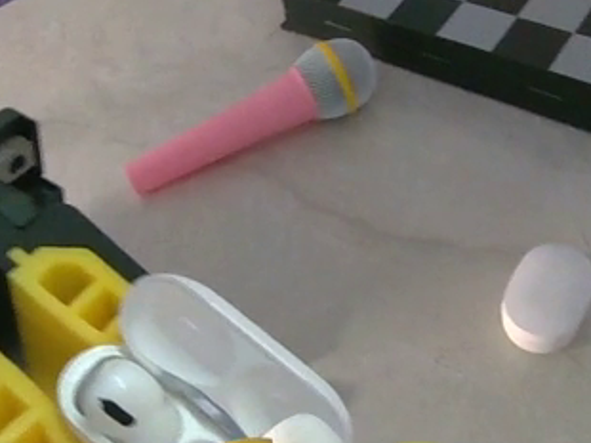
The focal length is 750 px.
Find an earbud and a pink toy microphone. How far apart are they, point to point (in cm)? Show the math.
Earbud: at (126, 405), depth ≈ 15.4 cm
Pink toy microphone: at (328, 83), depth ≈ 48.5 cm
Offset in the image plane ≈ 12.6 cm
Depth offset = 48.5 - 15.4 = 33.1 cm
Total distance = sqrt(offset in the image plane^2 + depth offset^2) = sqrt(12.6^2 + 33.1^2) = 35.4 cm
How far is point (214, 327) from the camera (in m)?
0.16
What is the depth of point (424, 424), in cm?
37.5
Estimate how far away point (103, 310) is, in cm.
18.1
